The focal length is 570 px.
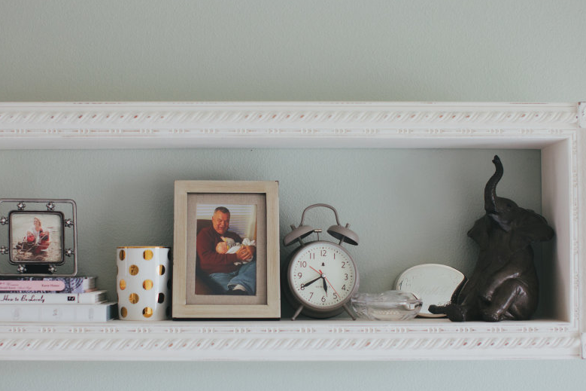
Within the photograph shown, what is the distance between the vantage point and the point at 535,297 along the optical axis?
1.27 meters

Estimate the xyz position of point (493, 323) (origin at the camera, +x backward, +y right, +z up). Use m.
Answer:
(-1.19, 0.41, -0.26)

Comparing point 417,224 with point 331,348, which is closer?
point 331,348

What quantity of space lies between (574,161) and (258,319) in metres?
0.73

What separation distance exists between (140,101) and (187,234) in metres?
0.36

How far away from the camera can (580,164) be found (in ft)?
4.01

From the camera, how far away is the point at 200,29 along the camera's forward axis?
1.38m

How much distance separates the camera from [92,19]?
1.37 meters

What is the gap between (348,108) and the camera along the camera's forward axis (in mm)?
1206

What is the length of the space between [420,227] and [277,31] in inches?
22.8

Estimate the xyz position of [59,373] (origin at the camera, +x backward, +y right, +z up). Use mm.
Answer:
(-1293, -548, -416)

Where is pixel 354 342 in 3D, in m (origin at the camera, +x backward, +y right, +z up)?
(-1.15, 0.12, -0.30)

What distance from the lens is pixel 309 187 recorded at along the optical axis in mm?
1352

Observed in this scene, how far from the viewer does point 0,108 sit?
1170mm

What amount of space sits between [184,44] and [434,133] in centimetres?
62

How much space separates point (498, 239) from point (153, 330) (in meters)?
0.77

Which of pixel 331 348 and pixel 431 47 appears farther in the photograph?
pixel 431 47

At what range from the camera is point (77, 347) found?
1.12 m

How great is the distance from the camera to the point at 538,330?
1190 millimetres

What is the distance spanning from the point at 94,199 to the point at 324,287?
0.58m

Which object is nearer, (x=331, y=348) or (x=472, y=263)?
(x=331, y=348)
